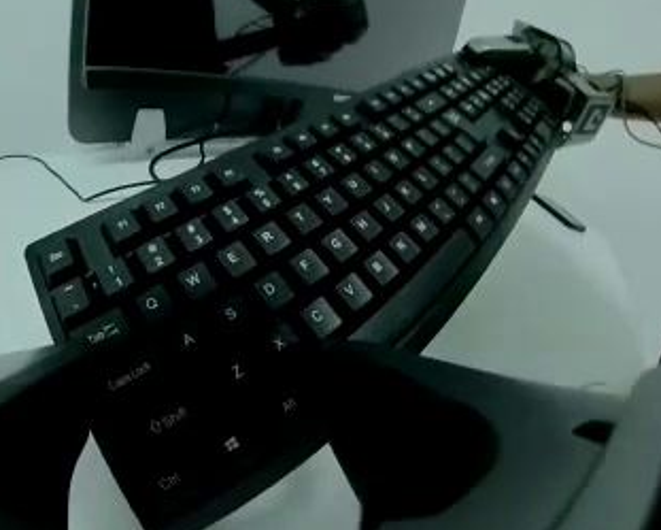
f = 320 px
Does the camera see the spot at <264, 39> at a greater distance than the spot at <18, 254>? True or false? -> true
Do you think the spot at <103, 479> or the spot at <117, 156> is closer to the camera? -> the spot at <103, 479>
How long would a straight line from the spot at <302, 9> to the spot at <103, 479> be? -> 374 mm
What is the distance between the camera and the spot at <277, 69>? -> 277 mm
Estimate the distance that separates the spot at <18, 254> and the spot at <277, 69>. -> 283 mm
